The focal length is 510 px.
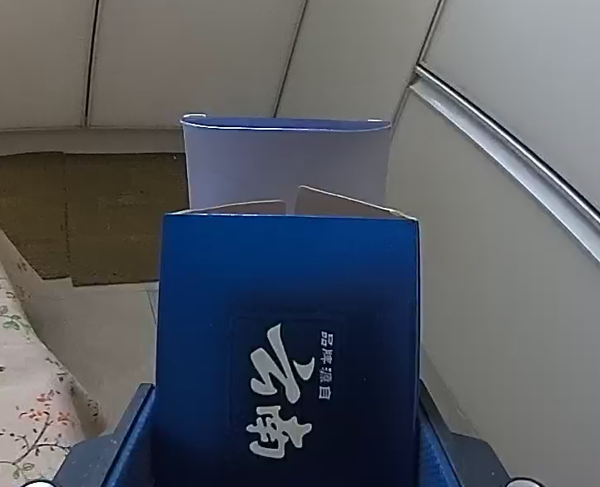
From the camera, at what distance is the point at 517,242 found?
21.35 inches

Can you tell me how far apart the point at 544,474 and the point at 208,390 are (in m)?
0.54

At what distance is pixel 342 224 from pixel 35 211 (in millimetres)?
881

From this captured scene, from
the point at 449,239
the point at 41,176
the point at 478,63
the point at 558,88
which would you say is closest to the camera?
the point at 558,88

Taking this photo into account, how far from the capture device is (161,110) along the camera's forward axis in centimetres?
99.5

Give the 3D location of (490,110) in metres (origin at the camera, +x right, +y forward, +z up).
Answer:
(0.227, 0.567, 0.159)

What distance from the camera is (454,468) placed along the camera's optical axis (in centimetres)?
8.5

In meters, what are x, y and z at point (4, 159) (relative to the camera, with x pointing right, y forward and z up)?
(-0.605, 0.921, 0.181)

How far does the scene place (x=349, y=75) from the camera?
32.79 inches

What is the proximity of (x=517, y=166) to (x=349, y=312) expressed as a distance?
50.4cm

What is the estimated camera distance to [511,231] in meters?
0.55

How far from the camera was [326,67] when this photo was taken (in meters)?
0.90

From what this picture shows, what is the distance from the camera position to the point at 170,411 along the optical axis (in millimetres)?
100

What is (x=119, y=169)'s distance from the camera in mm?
1001

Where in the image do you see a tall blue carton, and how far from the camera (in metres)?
[284,385], 0.101 metres

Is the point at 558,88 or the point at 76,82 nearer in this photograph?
the point at 558,88

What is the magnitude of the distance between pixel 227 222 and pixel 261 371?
0.104 ft

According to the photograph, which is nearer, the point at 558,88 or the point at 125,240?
the point at 558,88
